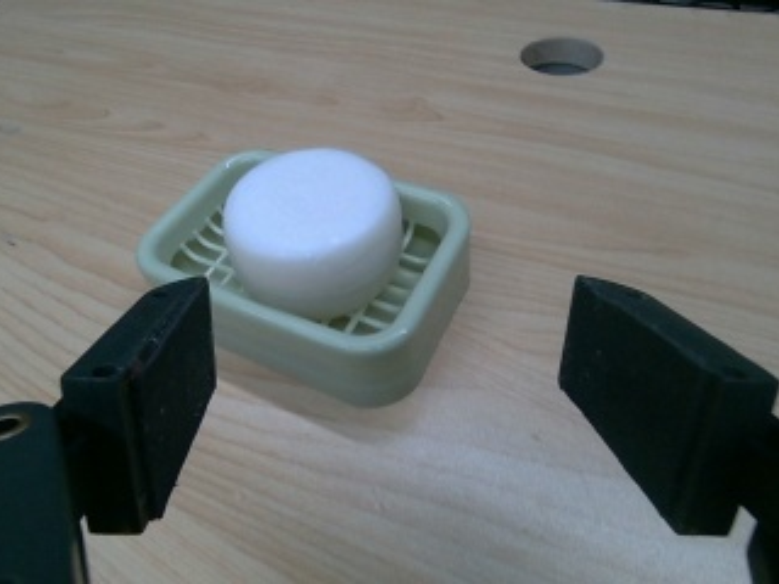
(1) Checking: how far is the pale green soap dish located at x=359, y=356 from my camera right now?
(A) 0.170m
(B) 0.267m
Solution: (A)
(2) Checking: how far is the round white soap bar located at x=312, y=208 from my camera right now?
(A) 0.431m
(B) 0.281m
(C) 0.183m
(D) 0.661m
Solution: (C)
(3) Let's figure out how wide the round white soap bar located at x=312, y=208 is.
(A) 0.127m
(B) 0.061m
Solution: (B)
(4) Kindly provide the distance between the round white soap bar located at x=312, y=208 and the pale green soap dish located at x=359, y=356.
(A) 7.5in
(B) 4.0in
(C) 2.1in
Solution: (C)
